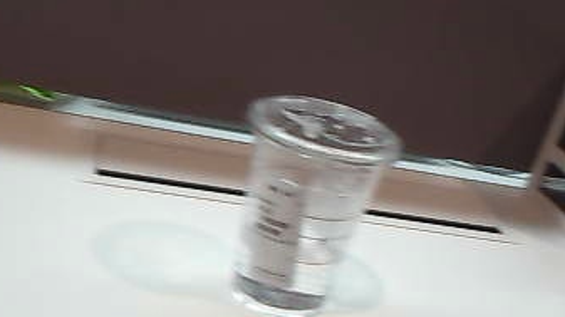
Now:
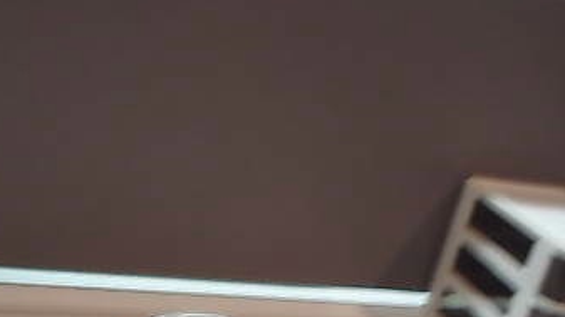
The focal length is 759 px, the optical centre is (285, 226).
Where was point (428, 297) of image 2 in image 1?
[529, 178]
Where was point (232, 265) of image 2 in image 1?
hidden
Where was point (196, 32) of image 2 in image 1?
out of view
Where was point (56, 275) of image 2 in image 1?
[185, 125]
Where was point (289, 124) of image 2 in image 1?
out of view
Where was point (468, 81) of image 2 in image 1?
out of view
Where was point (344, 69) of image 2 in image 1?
out of view
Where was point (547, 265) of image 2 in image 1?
out of view
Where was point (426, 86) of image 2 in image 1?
out of view
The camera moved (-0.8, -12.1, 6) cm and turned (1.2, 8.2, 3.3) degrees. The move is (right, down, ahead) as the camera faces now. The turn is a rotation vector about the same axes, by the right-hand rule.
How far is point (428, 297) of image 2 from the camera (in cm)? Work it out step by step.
Same point in image 1: (529, 178)
Lens distortion: small
With the camera's turn undone = (529, 178) rotated by (-1.2, -8.2, -3.3) degrees = (411, 185)
Shift in y = 185 - 297 = -112 px
Pixels from centre = 185 - 226 = -41 px
Depth = (focal length × move down - pixels from centre × move ahead) / shift = (759 × (-12.1) - (-41) × 6) / (-112) = (-9183.9 - (-246)) / (-112) = -8937.9 / (-112) = 79.8 cm
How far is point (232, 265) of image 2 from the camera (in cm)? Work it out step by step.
Same point in image 1: hidden, so can't triangulate
Estimated depth ≈ 71.5 cm
